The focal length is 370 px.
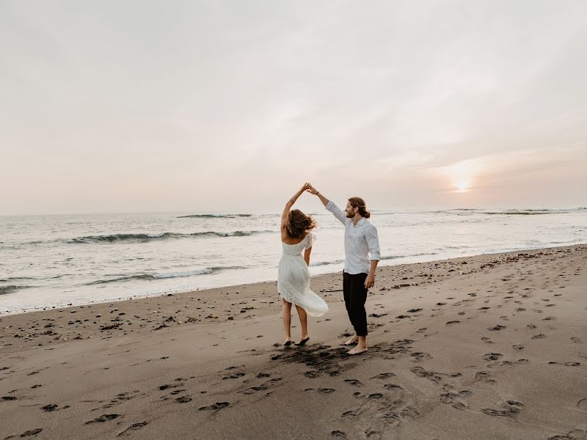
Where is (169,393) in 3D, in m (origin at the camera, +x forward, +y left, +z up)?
(3.89, 1.31, -1.83)

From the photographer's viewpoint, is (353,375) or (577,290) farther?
(577,290)

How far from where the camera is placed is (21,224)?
5927cm

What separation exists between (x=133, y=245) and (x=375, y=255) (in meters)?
26.0

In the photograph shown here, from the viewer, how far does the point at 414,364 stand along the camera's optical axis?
4.14 metres

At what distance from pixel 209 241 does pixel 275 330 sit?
2386 cm

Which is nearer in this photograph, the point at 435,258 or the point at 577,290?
the point at 577,290

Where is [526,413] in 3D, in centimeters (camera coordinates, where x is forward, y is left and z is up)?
(298, -192, -160)

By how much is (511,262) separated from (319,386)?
481 inches

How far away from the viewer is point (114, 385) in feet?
14.2

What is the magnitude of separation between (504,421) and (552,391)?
776mm

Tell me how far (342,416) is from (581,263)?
11209mm

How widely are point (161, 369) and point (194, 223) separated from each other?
178 feet

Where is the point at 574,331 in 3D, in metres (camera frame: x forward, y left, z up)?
(4.78, -3.73, -1.47)

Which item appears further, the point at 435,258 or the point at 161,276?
the point at 435,258

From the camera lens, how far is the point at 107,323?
816cm

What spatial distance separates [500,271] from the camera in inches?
422

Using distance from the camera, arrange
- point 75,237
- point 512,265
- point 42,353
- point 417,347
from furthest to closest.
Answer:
point 75,237
point 512,265
point 42,353
point 417,347

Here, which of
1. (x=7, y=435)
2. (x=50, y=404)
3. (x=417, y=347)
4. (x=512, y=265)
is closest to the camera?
(x=7, y=435)

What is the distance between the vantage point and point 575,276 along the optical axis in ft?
28.7

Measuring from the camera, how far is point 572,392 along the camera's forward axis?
323 centimetres

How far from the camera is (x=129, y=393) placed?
402 centimetres

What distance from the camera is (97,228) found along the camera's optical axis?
47751 millimetres
